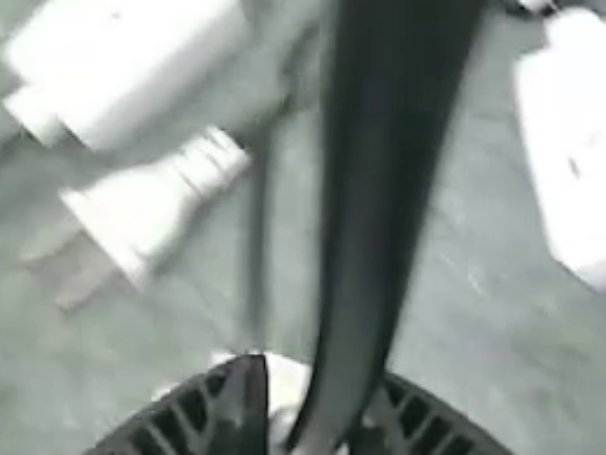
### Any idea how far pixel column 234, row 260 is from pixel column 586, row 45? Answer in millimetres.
Just about 91 millimetres.

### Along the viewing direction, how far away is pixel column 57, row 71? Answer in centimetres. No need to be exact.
Roughly 24 centimetres.

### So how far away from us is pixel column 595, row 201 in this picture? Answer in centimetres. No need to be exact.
The camera is 21 centimetres from pixel column 595, row 201.

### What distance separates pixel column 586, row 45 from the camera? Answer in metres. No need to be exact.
0.22 metres, roughly.

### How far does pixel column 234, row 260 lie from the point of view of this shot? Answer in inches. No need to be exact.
It's 9 inches away.

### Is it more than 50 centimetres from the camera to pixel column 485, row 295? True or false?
False.

